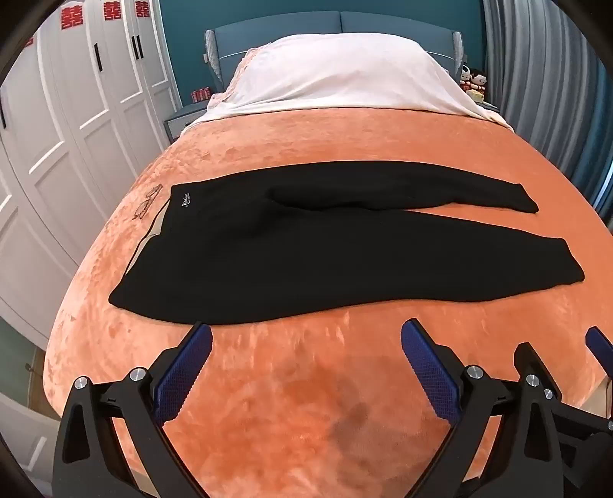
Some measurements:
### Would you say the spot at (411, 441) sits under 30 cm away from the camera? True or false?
True

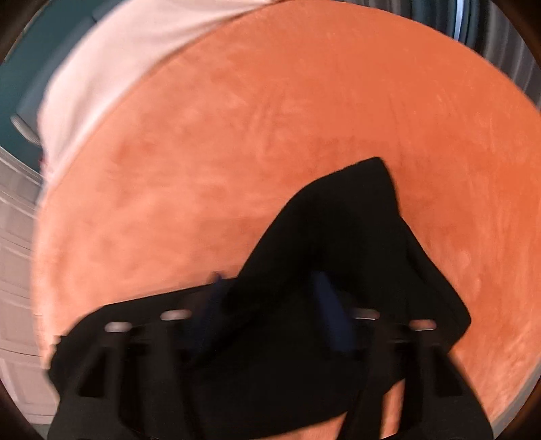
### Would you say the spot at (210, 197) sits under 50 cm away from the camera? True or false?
True

